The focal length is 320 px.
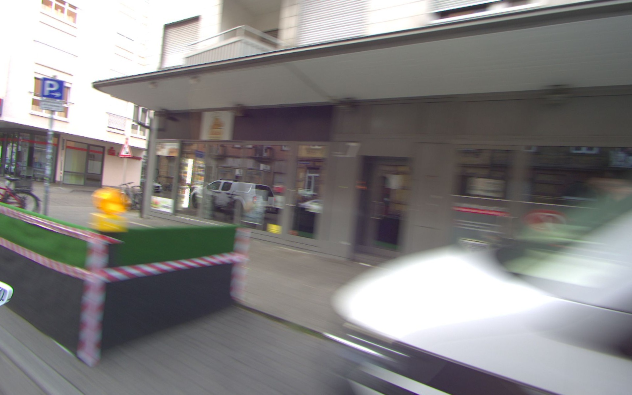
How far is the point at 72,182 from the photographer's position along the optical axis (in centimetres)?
2282

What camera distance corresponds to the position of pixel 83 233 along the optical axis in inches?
286

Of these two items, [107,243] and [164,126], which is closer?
[107,243]

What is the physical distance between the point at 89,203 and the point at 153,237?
29.9ft

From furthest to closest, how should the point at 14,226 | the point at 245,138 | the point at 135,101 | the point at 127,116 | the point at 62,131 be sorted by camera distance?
1. the point at 127,116
2. the point at 62,131
3. the point at 135,101
4. the point at 245,138
5. the point at 14,226

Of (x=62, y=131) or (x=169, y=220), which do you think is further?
(x=62, y=131)

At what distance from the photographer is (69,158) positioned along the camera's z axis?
22.5 meters

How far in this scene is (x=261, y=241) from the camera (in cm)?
828

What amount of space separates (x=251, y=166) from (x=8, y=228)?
11334 mm

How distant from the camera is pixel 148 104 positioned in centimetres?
998

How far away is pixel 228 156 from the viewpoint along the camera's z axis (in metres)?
13.4

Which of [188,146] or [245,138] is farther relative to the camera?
[188,146]

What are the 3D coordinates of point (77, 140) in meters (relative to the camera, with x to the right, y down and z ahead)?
(-16.59, -4.39, 22.45)

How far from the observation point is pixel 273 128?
26.8ft

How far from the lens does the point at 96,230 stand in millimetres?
7834

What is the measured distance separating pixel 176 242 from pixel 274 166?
768 centimetres

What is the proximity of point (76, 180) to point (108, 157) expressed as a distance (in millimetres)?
2633

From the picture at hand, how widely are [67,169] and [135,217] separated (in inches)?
644

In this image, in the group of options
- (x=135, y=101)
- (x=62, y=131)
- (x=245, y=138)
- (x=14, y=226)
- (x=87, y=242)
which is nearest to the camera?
(x=14, y=226)

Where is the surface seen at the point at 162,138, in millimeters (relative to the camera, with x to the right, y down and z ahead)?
(-5028, -2143, 10571)

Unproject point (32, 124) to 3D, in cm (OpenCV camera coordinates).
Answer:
(-1616, -448, 1839)

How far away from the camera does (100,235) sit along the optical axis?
7325mm

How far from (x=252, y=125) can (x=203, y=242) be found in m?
3.12
